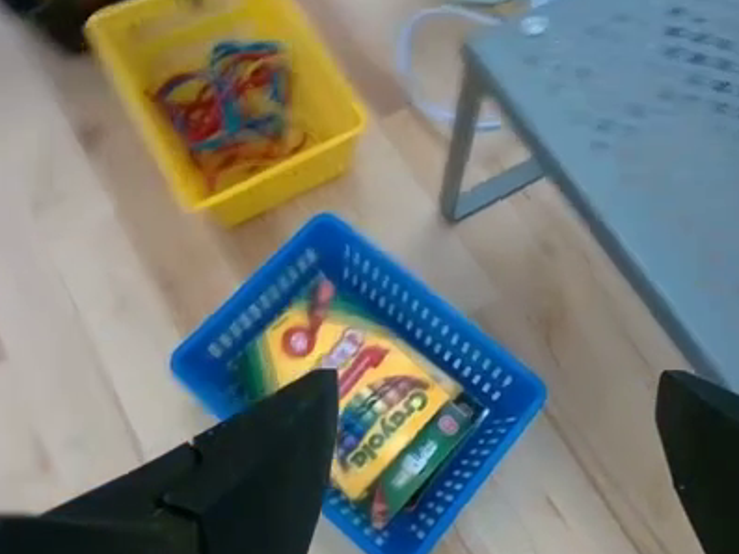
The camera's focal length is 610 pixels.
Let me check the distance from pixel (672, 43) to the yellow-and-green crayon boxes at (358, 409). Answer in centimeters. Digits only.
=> 22.6
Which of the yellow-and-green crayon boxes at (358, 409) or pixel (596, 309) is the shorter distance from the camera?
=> yellow-and-green crayon boxes at (358, 409)
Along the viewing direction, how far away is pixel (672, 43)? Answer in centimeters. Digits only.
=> 24.7
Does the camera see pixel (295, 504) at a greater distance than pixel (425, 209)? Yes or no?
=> No.
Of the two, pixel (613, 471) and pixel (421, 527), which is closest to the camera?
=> pixel (421, 527)
